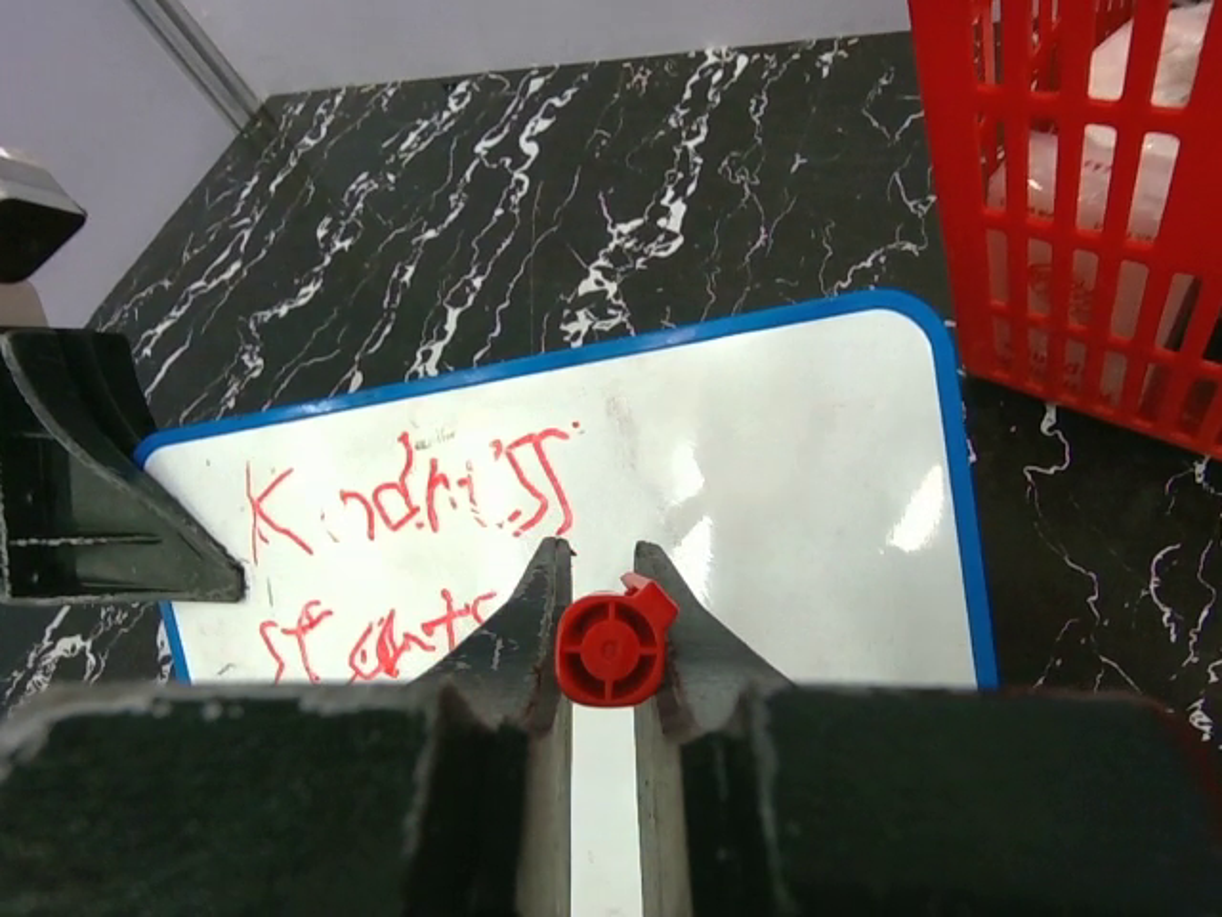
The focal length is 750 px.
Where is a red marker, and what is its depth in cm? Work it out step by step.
Pixel: (615, 648)
Edge pixels: (616, 595), (616, 707)
Size in the image = 707 - 595 = 112 px
True size ≈ 1.4 cm
Distance = focal length × true size / size in the image = 750 × 1.4 / 112 = 9.4 cm
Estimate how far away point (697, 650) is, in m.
0.09
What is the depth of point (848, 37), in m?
0.52
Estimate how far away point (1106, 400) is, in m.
0.30
